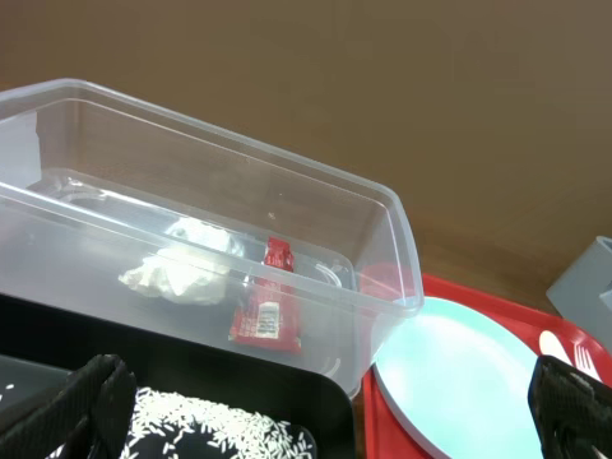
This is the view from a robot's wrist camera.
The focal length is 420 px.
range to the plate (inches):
14.1
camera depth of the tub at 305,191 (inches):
15.7
